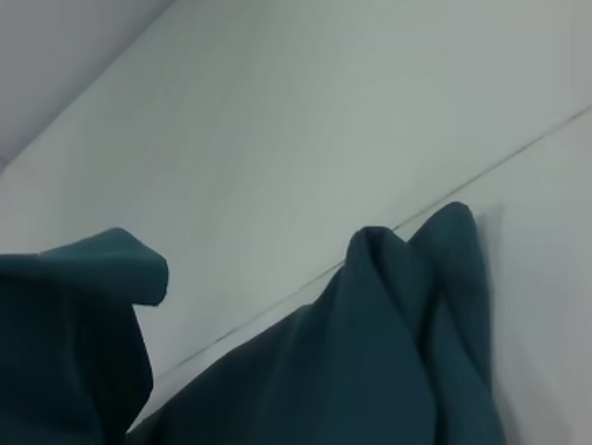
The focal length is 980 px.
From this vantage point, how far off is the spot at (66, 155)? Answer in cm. It's about 107.3cm away.
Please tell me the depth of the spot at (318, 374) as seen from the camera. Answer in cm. Approximately 39.0cm.
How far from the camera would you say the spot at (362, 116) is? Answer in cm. 56.4cm, roughly.
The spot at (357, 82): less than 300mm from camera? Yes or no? no
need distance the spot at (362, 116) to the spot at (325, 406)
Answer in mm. It's about 236mm.
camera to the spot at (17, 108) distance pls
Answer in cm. Its depth is about 121.3cm.
